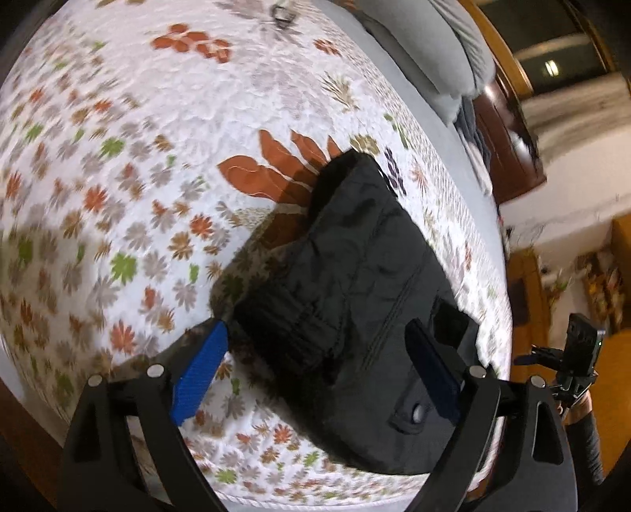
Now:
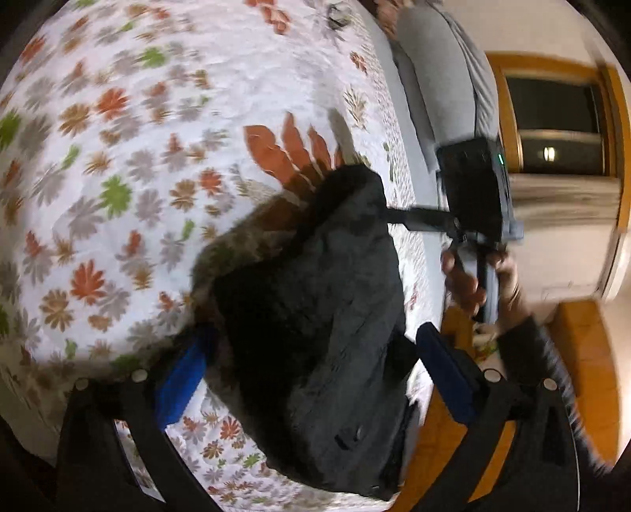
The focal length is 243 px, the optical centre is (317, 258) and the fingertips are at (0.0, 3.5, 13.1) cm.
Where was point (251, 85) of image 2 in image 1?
[212, 124]
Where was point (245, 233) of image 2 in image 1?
[249, 258]
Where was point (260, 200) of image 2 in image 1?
[256, 224]
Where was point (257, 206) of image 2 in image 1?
[254, 231]
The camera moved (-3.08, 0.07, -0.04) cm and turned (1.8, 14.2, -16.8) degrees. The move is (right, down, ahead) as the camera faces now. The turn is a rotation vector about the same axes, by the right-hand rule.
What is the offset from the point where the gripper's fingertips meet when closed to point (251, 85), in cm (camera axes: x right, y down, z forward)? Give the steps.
Match in image 1: (212, 124)
Lens distortion: large, but it mostly cancels out here
Corrected for the turn = (212, 124) rotated by (-1.8, -14.2, 16.8) degrees = (185, 81)
Disparity in x = 185 - 251 = -66 px
Pixels from centre = 185 - 317 = -132 px
Depth = (focal length · move right - pixels from centre · move ahead) / disparity = (243 · (-3.08) - (-132) · (-0.04)) / (-66) = (-748.44 - 5.28) / (-66) = -753.72 / (-66) = 11.4 cm
Right of the camera ≈ -3.9 cm
Down from the camera ≈ -10.4 cm
From the fingertips = (right, down, depth) - fingertips = (-3.9, -10.4, 11.4) - (0.0, 3.5, 13.1) = (-3.9, -13.9, -1.7) cm
Between the fingers? no
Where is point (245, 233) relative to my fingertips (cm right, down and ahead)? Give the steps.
Match in image 1: (249, 258)
Lens distortion: small
Corrected for the turn = (249, 258) rotated by (-1.8, -14.2, 16.8) degrees = (181, 235)
Disparity in x = 181 - 245 = -64 px
Pixels from centre = 181 - 317 = -136 px
Depth = (focal length · move right - pixels from centre · move ahead) / disparity = (243 · (-3.08) - (-136) · (-0.04)) / (-64) = (-748.44 - 5.44) / (-64) = -753.88 / (-64) = 11.8 cm
Right of the camera = (x - centre x) · depth / focal length = (245 - 317) · 11.8 / 243 = -3.5 cm
Down from the camera = (y - centre y) · depth / focal length = (233 - 258) · 11.8 / 243 = -1.2 cm
From the fingertips = (right, down, depth) - fingertips = (-3.5, -1.2, 11.8) - (0.0, 3.5, 13.1) = (-3.5, -4.7, -1.3) cm
Between the fingers? no
